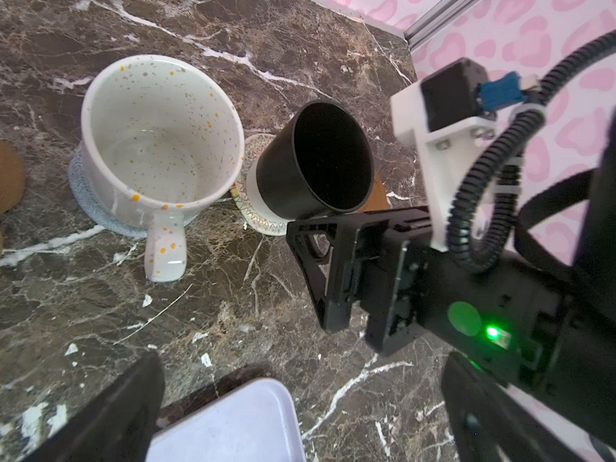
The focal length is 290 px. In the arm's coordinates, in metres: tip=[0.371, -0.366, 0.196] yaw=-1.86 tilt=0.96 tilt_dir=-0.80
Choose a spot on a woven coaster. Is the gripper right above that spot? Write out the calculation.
Woven coaster: at (250, 209)
Going straight down, the gripper lands at: (164, 335)
Error right in the image: about 0.065 m
Error up in the image: about 0.108 m
Image right, in the arm's axes = (cos(yaw), sin(yaw)) = (cos(-1.86), sin(-1.86)) = (-0.285, -0.958)
Image up, in the arm's axes = (-sin(yaw), cos(yaw)) = (0.958, -0.285)
Move = error right * image right + error up * image up = 0.065 * (-0.285, -0.958) + 0.108 * (0.958, -0.285) = (0.085, -0.093) m
Goal = tip + move = (0.371, -0.366) + (0.085, -0.093) = (0.456, -0.459) m
Length of the move = sqrt(0.085^2 + (-0.093)^2) = 0.126 m
Lined up (within 0.02 m)? 0.126 >= 0.02, so no
